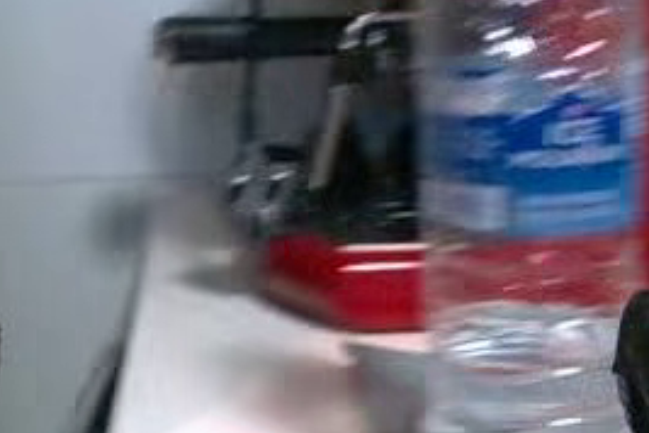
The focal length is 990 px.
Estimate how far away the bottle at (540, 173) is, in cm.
26.4
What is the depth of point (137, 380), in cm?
44.1
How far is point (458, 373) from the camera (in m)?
0.29
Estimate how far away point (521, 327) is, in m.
0.28
